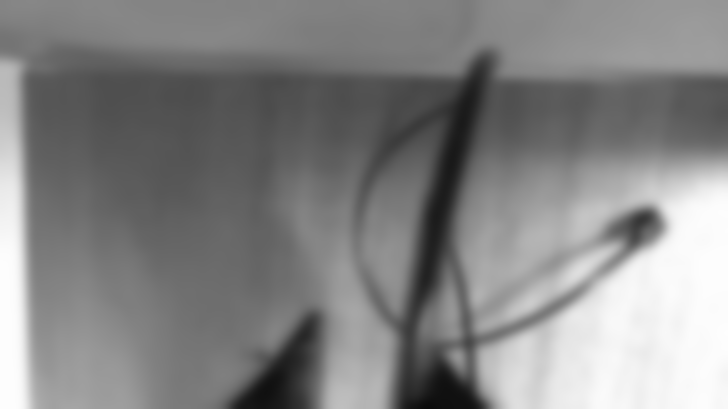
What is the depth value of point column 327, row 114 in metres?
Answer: 0.320 m
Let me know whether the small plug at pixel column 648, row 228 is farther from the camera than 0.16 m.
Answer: yes
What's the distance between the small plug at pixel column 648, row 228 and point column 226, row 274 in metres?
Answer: 0.358 m
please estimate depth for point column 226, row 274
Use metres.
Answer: 0.380 m
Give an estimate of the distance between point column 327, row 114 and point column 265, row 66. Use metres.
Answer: 0.071 m
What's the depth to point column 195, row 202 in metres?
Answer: 0.388 m
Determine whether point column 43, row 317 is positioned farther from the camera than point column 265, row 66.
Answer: yes
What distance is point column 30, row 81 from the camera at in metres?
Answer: 0.484 m
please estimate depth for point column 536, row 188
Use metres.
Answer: 0.259 m
